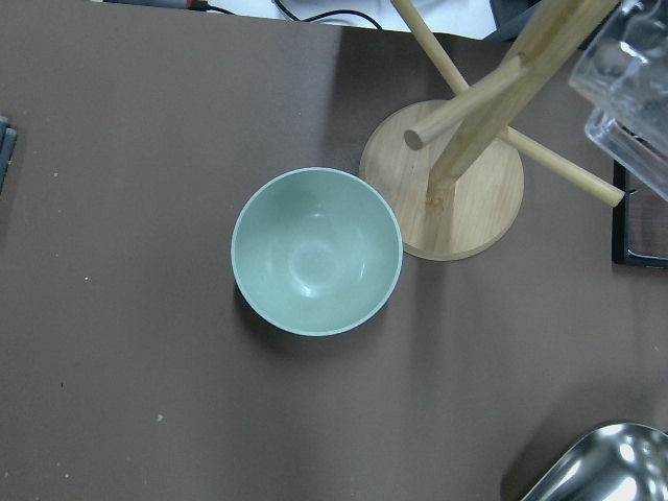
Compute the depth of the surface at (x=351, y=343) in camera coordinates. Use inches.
Maybe 16.6in.
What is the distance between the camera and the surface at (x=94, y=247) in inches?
Estimated at 17.0in.
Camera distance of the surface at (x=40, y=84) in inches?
Around 18.0in.
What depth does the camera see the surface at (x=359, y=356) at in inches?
Around 16.5in.
